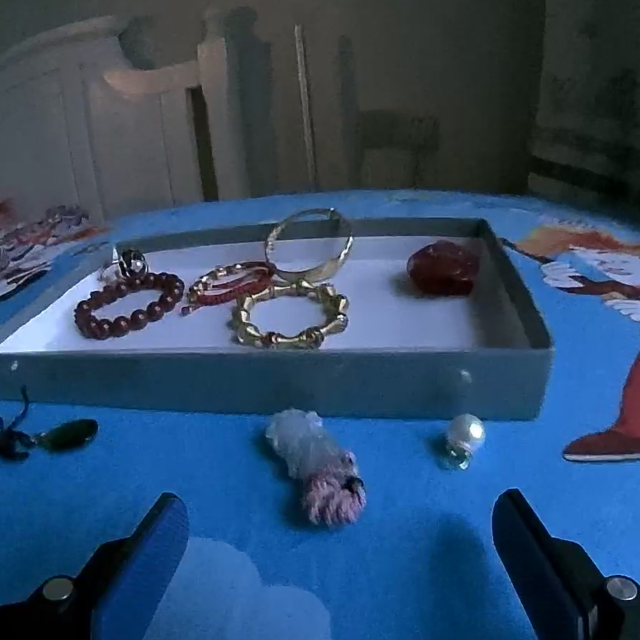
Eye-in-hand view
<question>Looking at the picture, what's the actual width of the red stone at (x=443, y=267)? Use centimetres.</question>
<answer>4.2</answer>
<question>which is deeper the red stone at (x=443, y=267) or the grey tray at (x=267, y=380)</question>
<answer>red stone</answer>
